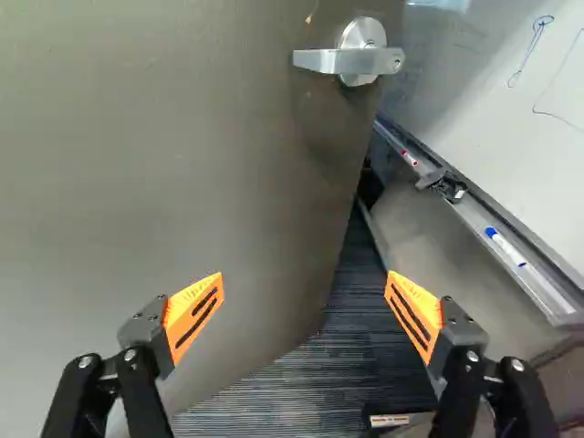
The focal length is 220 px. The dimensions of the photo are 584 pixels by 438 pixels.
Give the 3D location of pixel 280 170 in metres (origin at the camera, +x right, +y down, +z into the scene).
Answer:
(-0.032, -0.094, 0.354)

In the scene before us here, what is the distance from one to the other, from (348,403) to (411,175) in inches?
45.34

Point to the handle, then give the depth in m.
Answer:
(361, 57), 0.250 m

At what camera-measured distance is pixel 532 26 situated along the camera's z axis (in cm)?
46.3

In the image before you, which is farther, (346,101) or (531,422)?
(346,101)

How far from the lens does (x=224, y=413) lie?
2.509ft

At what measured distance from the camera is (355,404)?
80.4 cm

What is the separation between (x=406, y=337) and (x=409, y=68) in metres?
1.256

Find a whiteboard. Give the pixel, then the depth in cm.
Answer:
(528, 101), 48.0 cm

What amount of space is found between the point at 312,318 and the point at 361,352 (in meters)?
0.320

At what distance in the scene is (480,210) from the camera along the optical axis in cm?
60.6

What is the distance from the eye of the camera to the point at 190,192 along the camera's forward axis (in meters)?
0.298

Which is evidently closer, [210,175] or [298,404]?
[210,175]

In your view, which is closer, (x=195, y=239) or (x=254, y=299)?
(x=195, y=239)

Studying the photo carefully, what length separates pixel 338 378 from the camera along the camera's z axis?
867 millimetres

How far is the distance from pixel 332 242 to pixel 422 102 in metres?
0.763

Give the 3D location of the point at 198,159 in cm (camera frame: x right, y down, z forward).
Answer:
(-13.0, -8.8, 27.8)

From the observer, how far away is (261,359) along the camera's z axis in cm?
81.2

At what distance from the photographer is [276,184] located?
36.9 centimetres
